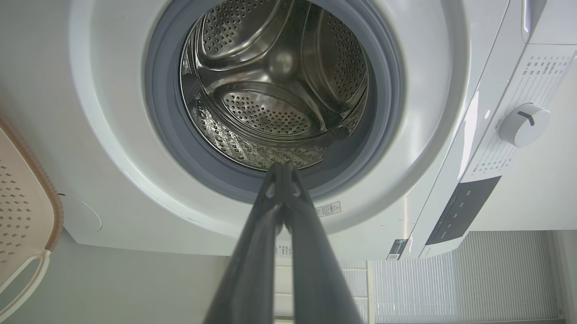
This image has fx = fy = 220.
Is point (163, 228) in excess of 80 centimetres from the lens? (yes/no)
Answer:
No.
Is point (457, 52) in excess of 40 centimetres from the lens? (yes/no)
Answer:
No.
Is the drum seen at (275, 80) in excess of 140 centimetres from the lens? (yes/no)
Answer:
No.
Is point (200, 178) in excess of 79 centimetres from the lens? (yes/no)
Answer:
No.
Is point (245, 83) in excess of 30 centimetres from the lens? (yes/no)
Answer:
Yes.
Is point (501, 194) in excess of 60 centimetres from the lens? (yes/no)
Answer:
No.
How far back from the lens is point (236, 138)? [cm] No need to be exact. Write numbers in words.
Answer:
Sixty-nine centimetres.
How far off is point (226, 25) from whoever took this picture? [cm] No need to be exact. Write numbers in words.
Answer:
Fifty-eight centimetres.
